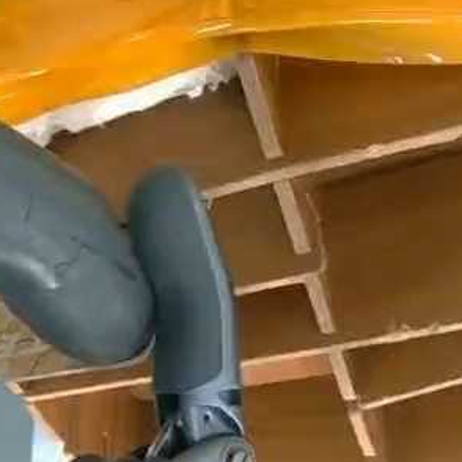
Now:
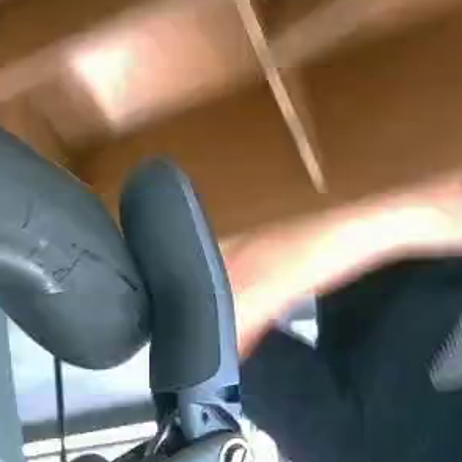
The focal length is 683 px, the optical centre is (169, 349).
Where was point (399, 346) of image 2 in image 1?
out of view
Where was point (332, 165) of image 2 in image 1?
out of view
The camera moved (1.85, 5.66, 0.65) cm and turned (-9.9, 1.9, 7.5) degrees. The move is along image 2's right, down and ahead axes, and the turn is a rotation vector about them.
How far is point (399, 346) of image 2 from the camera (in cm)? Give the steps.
Same point in image 1: out of view, so can't triangulate
Depth by eye ≈ 75.9 cm
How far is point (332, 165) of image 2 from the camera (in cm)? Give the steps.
Same point in image 1: out of view, so can't triangulate
Depth by eye ≈ 22.8 cm
